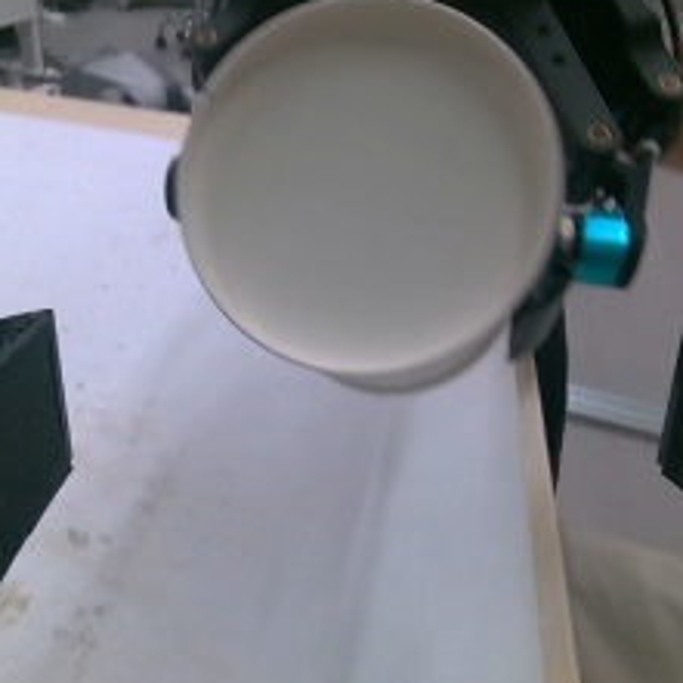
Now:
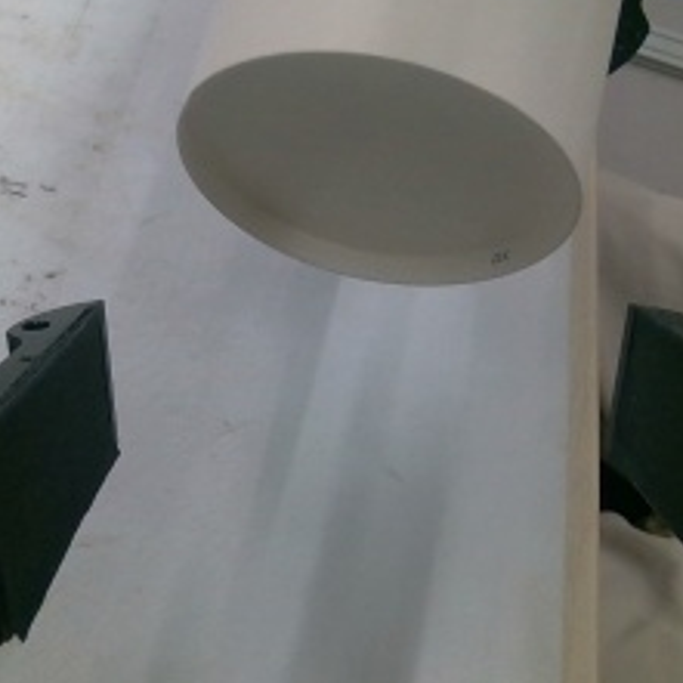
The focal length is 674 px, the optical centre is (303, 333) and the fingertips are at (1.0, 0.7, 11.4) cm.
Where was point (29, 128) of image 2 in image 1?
[96, 492]
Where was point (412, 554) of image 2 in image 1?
out of view
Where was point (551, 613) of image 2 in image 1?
out of view
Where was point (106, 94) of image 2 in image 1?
[157, 466]
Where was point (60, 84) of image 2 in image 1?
[123, 460]
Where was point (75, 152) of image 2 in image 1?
[129, 511]
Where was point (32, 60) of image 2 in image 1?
[104, 442]
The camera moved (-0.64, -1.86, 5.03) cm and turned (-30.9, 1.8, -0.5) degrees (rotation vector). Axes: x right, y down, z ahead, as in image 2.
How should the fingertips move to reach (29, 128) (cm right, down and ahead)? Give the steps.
In image 1: (96, 492)
Lens distortion: small
Corrected for the turn = (96, 492) rotated by (30.9, -1.8, 0.5) degrees = (68, 117)
Parallax in x = 68 - 29 = 39 px
Pixels from centre = 68 - 303 = -235 px
Depth = (focal length * move right - pixels from centre * move ahead) / parallax = (674 * (-0.64) - (-235) * 5.03) / 39 = (-431.36 - (-1182.05)) / 39 = 750.69 / 39 = 19.2 cm
Right of the camera = (x - centre x) * depth / focal length = (29 - 303) * 19.2 / 674 = -7.8 cm
Down from the camera = (y - centre y) * depth / focal length = (128 - 333) * 19.2 / 674 = -5.8 cm
Offset = (right, down, depth) - fingertips = (-7.8, -5.8, 19.2) - (1.0, 0.7, 11.4) = (-8.8, -6.5, 7.8) cm
Between the fingers? no
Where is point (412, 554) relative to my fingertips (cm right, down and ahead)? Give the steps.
In image 1: out of view, so can't triangulate
Depth by eye ~ 16.1 cm
Right of the camera = (x - centre x) * depth / focal length = (412 - 303) * 16.1 / 674 = 2.6 cm
Down from the camera = (y - centre y) * depth / focal length = (554 - 333) * 16.1 / 674 = 5.3 cm
Offset = (right, down, depth) - fingertips = (2.6, 5.3, 16.1) - (1.0, 0.7, 11.4) = (1.6, 4.6, 4.7) cm
Between the fingers? no
